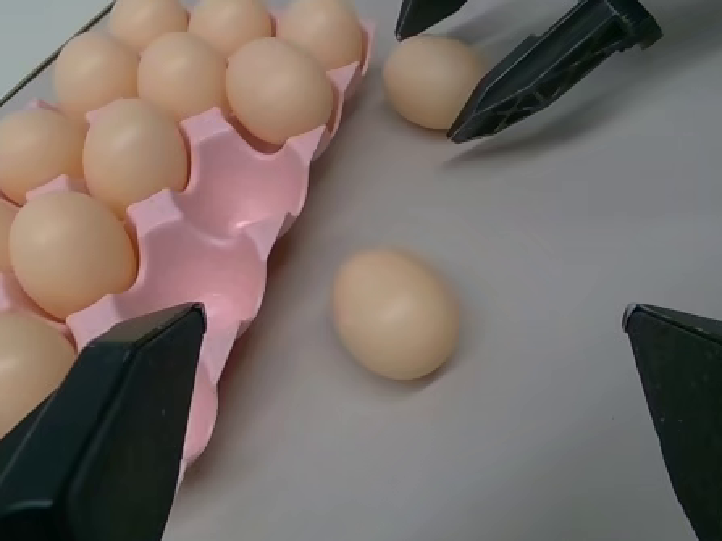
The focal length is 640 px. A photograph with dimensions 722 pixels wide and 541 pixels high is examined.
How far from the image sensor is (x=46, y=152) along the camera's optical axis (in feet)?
0.768

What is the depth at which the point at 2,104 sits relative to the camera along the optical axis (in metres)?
0.324

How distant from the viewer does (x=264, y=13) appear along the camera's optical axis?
285 millimetres

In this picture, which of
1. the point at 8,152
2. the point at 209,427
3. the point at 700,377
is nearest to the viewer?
the point at 700,377

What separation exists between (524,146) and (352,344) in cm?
12.3

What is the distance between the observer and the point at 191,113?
249 millimetres

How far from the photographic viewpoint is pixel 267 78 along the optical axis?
0.234m

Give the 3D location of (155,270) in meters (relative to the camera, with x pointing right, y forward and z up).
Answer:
(-0.070, 0.218, 0.000)

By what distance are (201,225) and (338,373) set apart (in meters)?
0.072

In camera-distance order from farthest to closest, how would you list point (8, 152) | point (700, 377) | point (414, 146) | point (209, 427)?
1. point (414, 146)
2. point (8, 152)
3. point (209, 427)
4. point (700, 377)

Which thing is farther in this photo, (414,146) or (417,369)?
(414,146)

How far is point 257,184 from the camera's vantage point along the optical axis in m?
0.249

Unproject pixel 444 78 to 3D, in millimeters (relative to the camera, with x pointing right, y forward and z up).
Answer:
(34, 258, 77)

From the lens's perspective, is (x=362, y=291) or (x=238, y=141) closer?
(x=362, y=291)

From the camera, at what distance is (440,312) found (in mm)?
194

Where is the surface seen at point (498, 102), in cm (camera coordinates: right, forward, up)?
(5.1, 23.9, 6.2)

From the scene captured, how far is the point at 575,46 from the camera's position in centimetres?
22.4

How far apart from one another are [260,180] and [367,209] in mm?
43

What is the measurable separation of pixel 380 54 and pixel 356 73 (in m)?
0.051

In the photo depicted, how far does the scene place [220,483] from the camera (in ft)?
0.630

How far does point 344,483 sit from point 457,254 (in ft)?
0.308

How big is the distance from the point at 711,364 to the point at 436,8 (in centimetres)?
24.7

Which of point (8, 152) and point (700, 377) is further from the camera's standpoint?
point (8, 152)
